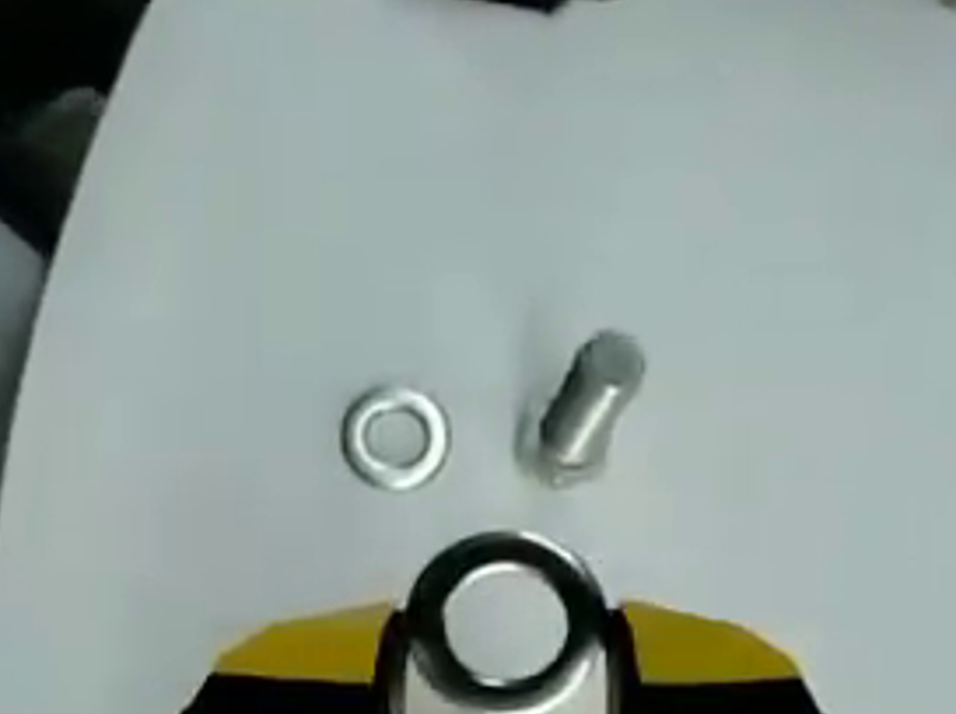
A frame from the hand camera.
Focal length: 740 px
Q: If a gripper meant to grasp the rightmost of the short threaded stud or the loose washer @ [397, 439] in the image slipped onto the other one, which did it end up grasping?
A: the loose washer
Q: Reading this image like a line of English text, which would you reach first, the loose washer @ [397, 439] or the short threaded stud?
A: the loose washer
